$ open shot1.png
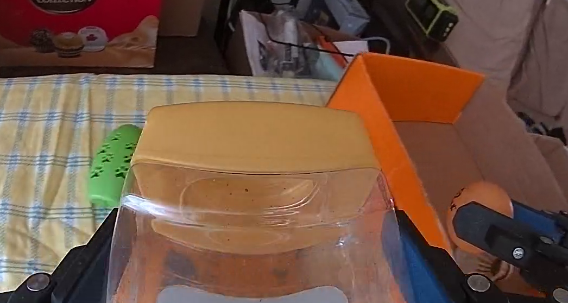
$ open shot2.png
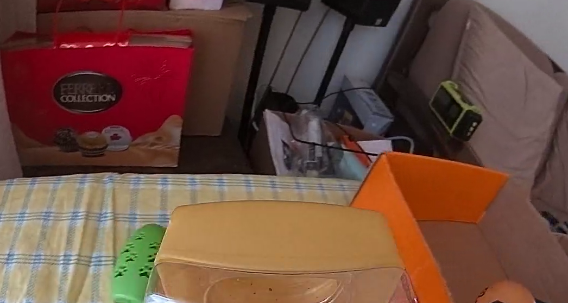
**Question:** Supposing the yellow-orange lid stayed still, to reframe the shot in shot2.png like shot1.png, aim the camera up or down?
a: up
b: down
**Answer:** b

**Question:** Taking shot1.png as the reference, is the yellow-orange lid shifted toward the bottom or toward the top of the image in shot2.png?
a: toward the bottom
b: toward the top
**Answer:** a

